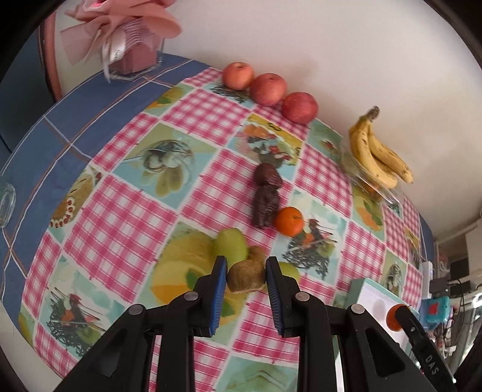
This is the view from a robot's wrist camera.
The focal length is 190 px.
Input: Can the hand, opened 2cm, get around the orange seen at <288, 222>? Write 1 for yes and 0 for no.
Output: 0
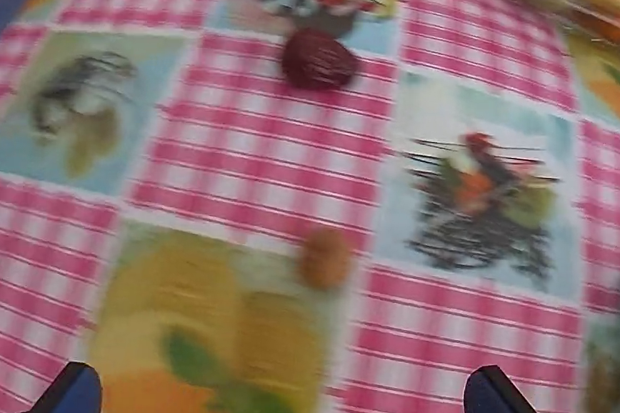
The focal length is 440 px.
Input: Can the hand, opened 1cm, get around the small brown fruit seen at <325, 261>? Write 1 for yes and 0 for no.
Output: 0
